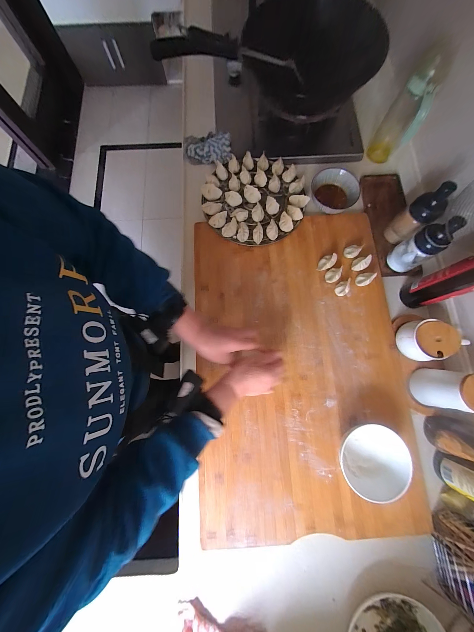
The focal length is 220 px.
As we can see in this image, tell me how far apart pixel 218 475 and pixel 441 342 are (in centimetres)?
51.4

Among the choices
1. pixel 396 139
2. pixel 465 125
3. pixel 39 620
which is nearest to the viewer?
pixel 39 620

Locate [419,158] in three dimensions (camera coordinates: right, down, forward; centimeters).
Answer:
(47.5, -41.0, 56.2)

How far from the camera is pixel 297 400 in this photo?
460mm

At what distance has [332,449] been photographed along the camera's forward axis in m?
0.438

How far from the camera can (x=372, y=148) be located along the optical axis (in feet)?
2.089

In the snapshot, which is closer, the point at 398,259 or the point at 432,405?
the point at 432,405

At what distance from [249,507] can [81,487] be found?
0.350 metres

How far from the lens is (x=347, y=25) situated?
0.656m

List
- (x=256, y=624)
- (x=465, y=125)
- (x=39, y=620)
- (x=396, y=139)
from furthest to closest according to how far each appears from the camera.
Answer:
(x=396, y=139), (x=465, y=125), (x=256, y=624), (x=39, y=620)

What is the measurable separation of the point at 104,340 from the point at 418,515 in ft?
2.132

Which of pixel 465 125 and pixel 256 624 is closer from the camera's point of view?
pixel 256 624

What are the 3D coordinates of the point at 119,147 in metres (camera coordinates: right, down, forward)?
(-1.027, -1.470, 1.886)

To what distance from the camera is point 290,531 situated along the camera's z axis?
412 millimetres

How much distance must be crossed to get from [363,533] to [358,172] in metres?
0.892

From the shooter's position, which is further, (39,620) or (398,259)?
(398,259)

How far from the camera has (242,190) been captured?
0.576 meters

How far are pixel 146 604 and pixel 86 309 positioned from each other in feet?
1.900

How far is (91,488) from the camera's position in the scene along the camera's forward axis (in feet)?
0.689

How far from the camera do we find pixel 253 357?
38.5cm

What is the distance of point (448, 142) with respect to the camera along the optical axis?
516mm

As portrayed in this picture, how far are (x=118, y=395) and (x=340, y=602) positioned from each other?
57.1cm

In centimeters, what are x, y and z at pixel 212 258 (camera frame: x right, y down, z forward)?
(-5.8, -13.9, 52.5)
